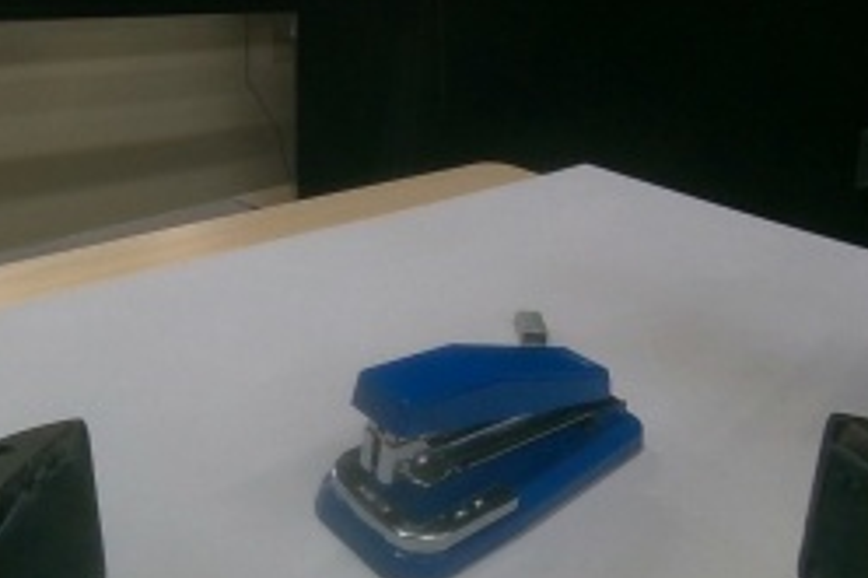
Give the true size of the blue stapler along its longest axis.
(1) 0.11 m
(2) 0.03 m
(3) 0.06 m
-> 1
How much jaw opening does the blue stapler require?
(1) 0.03 m
(2) 0.07 m
(3) 0.05 m
-> 2
what is distance of the blue stapler to the camera
(1) 0.09 m
(2) 0.16 m
(3) 0.05 m
(4) 0.27 m
-> 4
